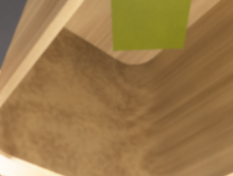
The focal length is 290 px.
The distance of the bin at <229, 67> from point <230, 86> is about one centimetre.
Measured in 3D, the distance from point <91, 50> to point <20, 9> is four centimetres.
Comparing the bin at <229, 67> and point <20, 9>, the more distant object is point <20, 9>.
